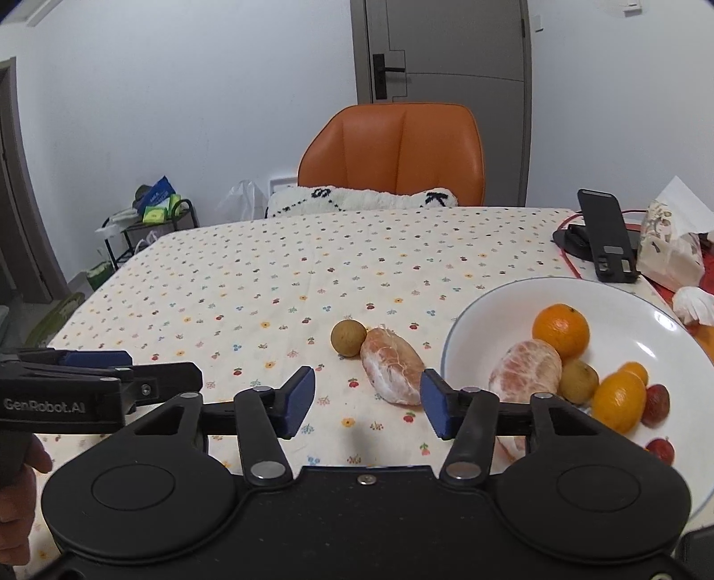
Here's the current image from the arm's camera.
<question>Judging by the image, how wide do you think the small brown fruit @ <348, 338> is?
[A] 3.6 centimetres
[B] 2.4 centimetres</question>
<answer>B</answer>
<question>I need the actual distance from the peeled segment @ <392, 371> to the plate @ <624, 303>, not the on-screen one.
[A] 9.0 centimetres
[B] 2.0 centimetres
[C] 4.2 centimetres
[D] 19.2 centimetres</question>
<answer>D</answer>
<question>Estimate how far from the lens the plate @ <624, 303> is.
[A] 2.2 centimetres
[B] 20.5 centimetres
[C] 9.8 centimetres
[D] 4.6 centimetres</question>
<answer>B</answer>
